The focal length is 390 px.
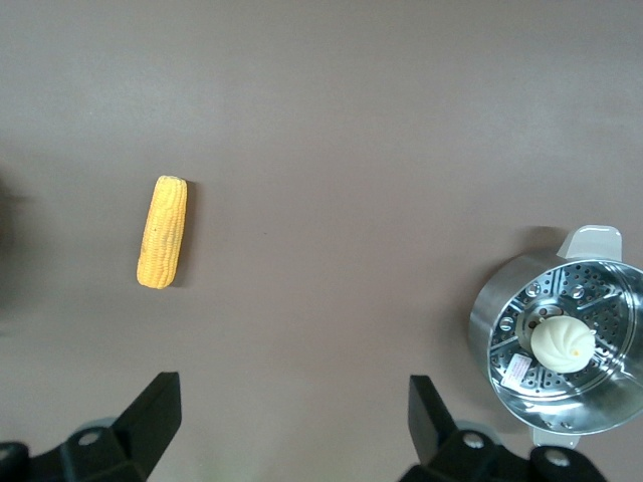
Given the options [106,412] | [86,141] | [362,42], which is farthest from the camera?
[106,412]

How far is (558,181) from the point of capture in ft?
1.702

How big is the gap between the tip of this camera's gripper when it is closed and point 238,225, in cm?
40.6

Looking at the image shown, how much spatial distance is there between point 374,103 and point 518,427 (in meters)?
0.529

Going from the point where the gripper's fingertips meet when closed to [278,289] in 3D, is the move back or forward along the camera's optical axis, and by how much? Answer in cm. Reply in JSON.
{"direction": "forward", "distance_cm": 39.8}

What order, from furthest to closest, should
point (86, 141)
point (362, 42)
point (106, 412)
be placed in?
point (106, 412) > point (86, 141) > point (362, 42)

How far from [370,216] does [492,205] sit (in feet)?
0.549

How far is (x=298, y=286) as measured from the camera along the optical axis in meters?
0.560

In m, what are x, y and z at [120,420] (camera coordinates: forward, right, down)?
(0.115, -0.061, 0.053)

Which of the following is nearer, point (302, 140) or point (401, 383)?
point (302, 140)

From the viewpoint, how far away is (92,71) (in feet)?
1.676

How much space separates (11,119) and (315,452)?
2.151 ft

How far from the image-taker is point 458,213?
0.532 metres

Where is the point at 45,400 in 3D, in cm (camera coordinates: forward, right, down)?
(61.0, -44.1, 25.0)

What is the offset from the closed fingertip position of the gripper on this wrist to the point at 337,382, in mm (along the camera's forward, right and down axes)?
(424, 30, 152)

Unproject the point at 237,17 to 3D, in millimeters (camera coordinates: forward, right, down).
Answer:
(492, -110, -288)

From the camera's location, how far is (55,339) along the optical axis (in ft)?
1.933

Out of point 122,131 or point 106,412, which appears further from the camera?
point 106,412

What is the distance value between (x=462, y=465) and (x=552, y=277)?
1.750 ft

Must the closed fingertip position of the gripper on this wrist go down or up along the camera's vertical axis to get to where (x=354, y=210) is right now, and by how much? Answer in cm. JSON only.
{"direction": "up", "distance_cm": 10.4}

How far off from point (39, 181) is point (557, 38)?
717 millimetres

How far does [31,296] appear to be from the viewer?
576 mm

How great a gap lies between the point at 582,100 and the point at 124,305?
69.4 centimetres

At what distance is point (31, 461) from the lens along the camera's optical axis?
100 mm

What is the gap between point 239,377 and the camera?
59.1 cm

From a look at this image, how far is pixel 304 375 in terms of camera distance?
587mm
